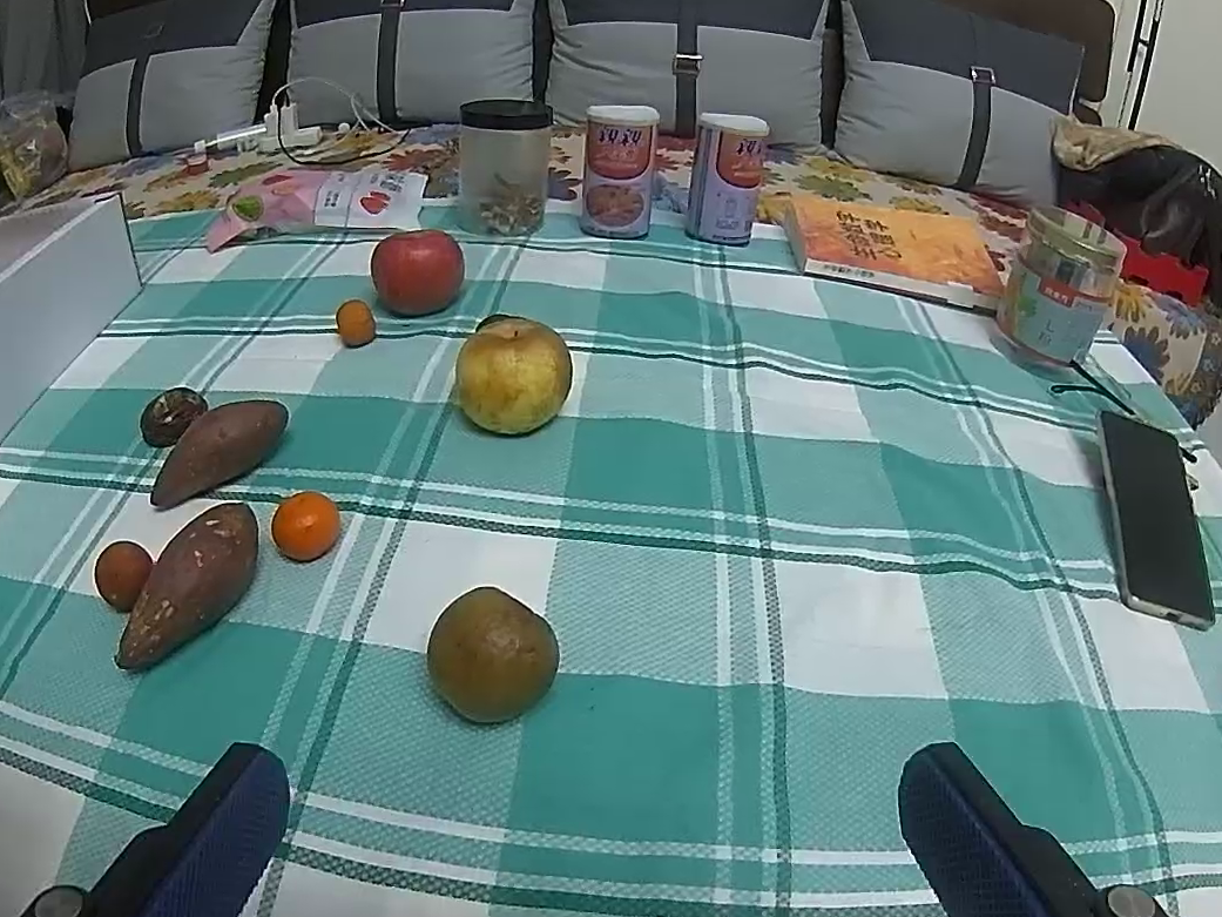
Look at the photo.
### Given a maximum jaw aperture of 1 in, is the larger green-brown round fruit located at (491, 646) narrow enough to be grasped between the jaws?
Nope

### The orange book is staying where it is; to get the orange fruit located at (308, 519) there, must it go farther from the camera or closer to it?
farther

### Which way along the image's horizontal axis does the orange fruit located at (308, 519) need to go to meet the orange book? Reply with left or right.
right

